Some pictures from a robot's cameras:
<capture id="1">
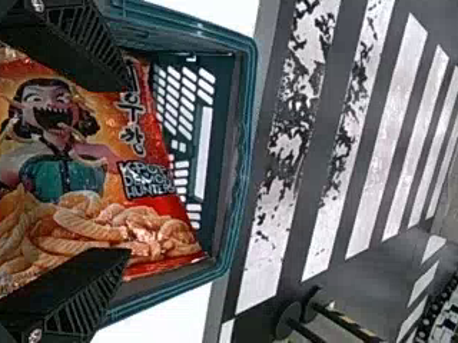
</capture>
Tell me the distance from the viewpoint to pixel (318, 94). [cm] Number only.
190
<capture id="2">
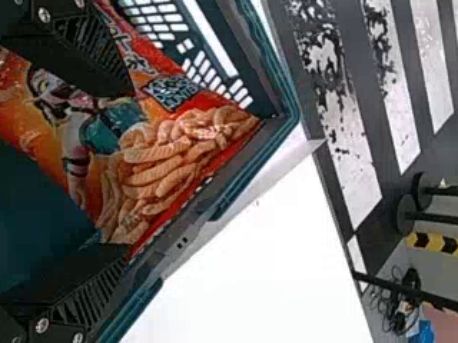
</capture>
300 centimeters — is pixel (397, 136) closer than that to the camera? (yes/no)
Yes
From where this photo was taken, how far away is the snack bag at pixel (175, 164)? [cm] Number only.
25
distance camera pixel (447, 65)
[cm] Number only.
284
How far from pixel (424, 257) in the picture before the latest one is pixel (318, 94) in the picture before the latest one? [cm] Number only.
537
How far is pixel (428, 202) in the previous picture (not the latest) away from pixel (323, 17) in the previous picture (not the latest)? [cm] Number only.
417
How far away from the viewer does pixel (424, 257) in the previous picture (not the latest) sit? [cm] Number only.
570
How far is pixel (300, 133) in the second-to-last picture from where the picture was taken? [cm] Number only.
188
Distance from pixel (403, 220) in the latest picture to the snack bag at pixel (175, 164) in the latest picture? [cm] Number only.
248
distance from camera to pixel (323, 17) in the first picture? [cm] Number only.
174
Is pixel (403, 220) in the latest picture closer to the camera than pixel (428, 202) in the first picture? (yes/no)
Yes
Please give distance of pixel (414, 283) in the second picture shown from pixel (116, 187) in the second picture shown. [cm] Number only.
276
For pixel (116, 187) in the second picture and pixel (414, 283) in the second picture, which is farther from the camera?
pixel (414, 283) in the second picture
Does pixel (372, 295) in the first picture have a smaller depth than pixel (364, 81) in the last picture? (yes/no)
No
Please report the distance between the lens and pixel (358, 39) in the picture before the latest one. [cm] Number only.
204
